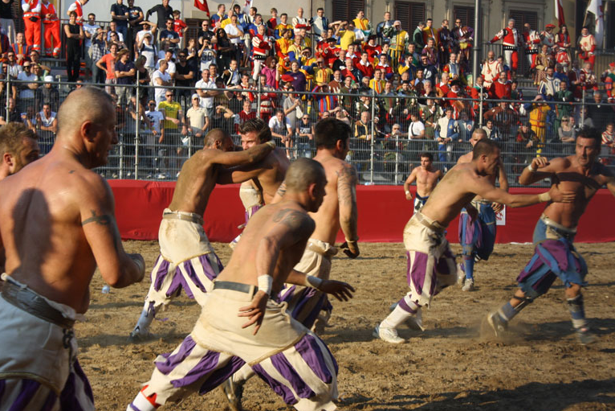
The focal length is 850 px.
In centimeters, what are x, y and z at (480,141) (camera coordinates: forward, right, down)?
(771, 157, -58)

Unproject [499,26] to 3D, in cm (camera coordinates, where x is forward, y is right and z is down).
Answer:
(3039, 690, -640)

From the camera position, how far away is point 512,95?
20.6m

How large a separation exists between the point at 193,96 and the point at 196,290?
9110 millimetres

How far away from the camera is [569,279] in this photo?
7744 millimetres

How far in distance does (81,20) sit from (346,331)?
13.0 meters

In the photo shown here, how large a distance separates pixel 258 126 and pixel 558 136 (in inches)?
439

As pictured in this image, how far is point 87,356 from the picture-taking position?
719 cm

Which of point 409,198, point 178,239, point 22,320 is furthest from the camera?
point 409,198

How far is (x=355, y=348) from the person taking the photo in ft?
24.8

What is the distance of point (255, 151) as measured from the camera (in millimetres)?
6693

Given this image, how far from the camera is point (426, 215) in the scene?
7.76 meters

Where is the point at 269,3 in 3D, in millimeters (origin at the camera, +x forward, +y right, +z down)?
(27417, -1223, -6471)

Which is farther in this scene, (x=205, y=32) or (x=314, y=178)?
(x=205, y=32)

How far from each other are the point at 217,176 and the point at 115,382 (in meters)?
1.82

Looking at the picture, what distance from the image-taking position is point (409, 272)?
7803 mm

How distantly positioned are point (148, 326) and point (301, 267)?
204cm

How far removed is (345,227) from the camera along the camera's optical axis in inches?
258

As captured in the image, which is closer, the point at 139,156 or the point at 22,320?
the point at 22,320

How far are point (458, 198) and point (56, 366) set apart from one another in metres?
4.86

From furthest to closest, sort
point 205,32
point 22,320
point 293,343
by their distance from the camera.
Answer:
point 205,32
point 293,343
point 22,320

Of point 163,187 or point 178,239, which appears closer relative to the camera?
point 178,239

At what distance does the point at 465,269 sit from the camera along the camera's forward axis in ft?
36.6
